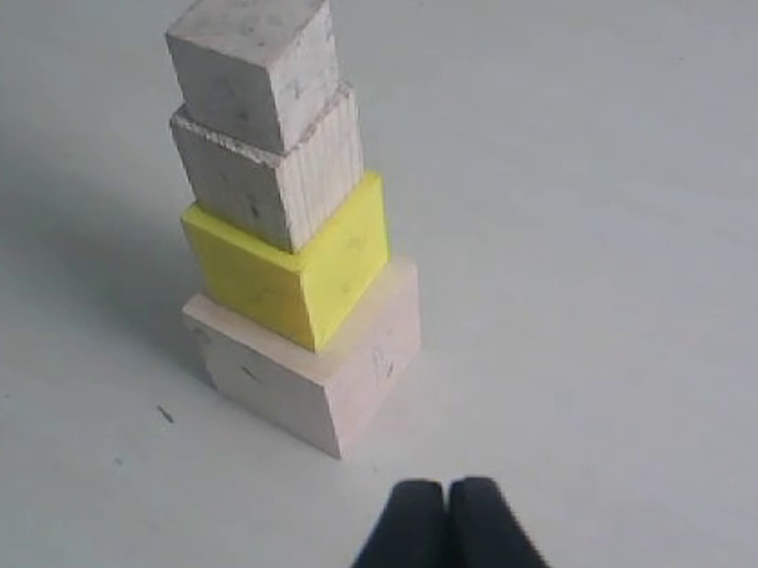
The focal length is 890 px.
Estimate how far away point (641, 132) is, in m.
0.58
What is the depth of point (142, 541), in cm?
43.5
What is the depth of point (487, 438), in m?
0.46
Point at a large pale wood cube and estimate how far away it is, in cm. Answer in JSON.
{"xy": [322, 397], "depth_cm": 39.8}
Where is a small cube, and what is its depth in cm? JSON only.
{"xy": [254, 53], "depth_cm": 28.7}
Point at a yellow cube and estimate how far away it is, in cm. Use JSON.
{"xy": [299, 295], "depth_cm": 36.1}
